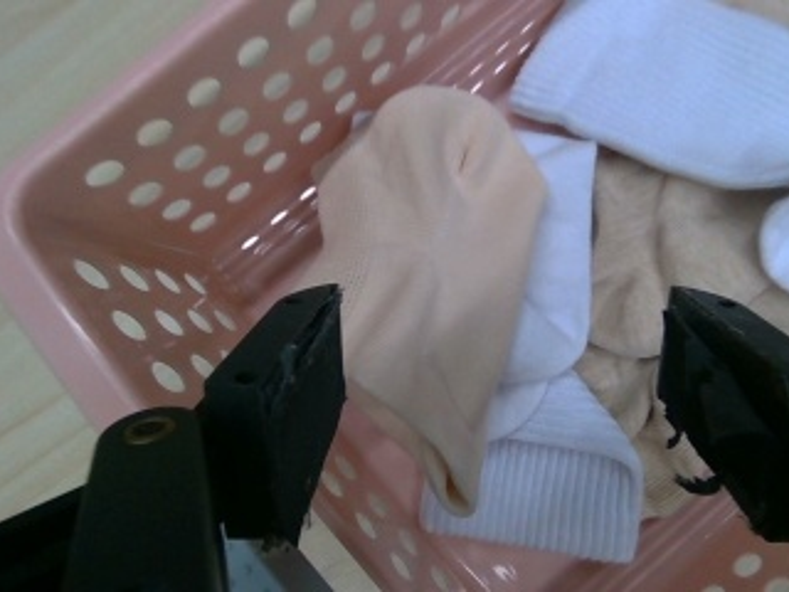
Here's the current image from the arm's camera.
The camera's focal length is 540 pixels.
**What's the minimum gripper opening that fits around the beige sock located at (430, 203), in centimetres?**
6.1 cm

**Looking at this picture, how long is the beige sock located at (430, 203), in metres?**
0.101 m.

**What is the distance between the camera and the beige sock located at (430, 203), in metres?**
That's 0.155 m.

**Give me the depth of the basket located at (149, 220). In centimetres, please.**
Roughly 15.1 cm from the viewpoint.

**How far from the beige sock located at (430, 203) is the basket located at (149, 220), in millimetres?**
I'd say 80 mm.

